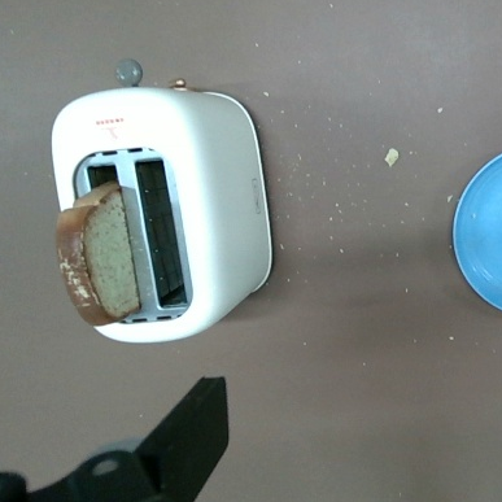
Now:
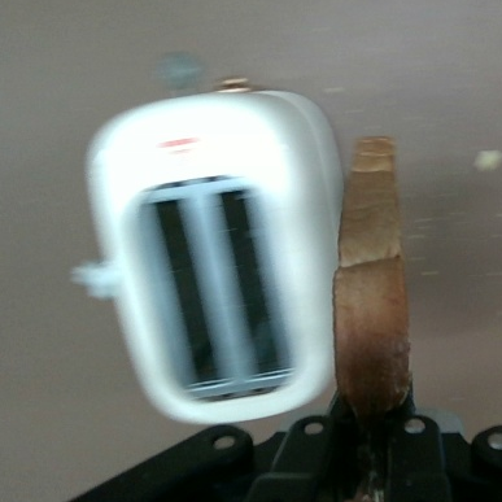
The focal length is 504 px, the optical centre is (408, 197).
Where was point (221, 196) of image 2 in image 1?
[139, 164]
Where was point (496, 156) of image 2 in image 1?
[399, 153]
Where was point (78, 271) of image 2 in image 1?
hidden
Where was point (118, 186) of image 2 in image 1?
[62, 152]
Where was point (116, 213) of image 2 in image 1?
[61, 172]
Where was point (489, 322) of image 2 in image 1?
[392, 297]
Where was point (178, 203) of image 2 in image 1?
[106, 167]
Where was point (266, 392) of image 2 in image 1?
[167, 320]
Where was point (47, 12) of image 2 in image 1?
[44, 24]
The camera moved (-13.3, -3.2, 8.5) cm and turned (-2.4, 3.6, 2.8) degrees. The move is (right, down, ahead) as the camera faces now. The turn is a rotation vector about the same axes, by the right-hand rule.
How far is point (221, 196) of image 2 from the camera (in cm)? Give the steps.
Same point in image 1: (139, 164)
Lens distortion: small
With the camera's turn undone = (139, 164) rotated by (2.4, -3.6, -2.8) degrees = (94, 156)
Shift in x = 94 - 221 = -127 px
Pixels from centre = 94 - 408 = -314 px
Depth = (focal length · move right - pixels from centre · move ahead) / shift = (504 · (-13.3) - (-314) · 8.5) / (-127) = (-6703.2 - (-2669)) / (-127) = -4034.2 / (-127) = 31.8 cm
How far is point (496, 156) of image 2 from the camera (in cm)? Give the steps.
Same point in image 1: (399, 153)
Lens distortion: small
With the camera's turn undone = (399, 153) rotated by (2.4, -3.6, -2.8) degrees = (364, 133)
Shift in x = 364 - 496 = -132 px
Pixels from centre = 364 - 408 = -44 px
Depth = (focal length · move right - pixels from centre · move ahead) / shift = (504 · (-13.3) - (-44) · 8.5) / (-132) = (-6703.2 - (-374)) / (-132) = -6329.2 / (-132) = 47.9 cm
